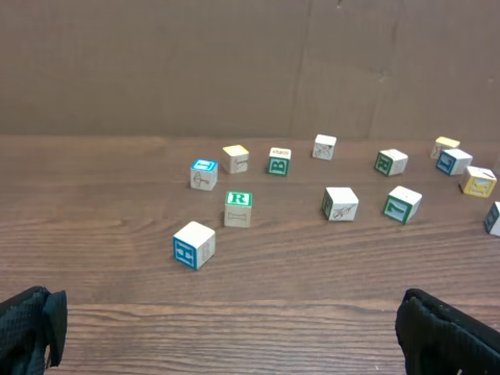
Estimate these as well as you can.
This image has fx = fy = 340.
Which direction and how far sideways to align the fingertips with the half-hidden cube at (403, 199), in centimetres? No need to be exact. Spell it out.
right twenty-two centimetres

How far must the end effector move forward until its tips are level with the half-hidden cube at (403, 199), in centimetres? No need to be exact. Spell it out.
twenty-eight centimetres

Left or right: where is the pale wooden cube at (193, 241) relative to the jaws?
left

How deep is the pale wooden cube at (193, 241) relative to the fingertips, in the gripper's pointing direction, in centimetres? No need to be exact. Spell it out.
twenty centimetres

